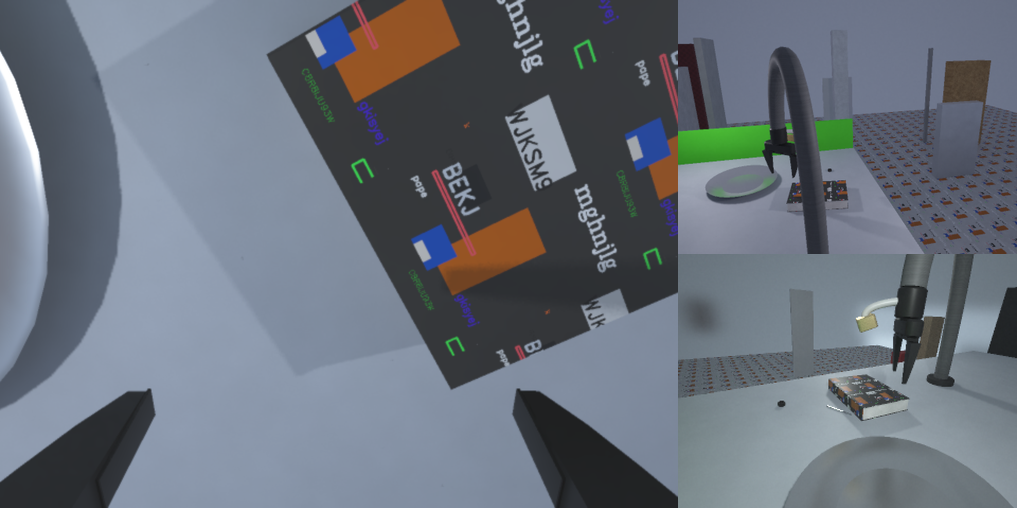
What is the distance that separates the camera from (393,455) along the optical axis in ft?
0.802

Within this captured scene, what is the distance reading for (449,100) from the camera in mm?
152

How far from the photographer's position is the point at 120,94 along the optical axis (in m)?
0.184

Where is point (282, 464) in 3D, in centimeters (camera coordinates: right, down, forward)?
(-2.7, 10.2, 24.7)

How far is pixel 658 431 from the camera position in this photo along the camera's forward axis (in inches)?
9.34

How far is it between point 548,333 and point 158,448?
0.185 metres

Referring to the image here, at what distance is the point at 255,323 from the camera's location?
0.715 ft

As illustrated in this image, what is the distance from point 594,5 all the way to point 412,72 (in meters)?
0.054

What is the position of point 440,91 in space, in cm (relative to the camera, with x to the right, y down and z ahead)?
(3.1, -4.9, 15.1)

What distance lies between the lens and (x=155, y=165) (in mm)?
193

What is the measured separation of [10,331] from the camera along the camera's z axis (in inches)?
7.80

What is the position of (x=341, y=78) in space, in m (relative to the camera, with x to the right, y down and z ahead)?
(0.001, -0.052, 0.150)

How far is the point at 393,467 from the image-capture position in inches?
9.73

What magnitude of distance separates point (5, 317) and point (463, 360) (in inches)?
6.90

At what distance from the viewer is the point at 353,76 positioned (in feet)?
0.492
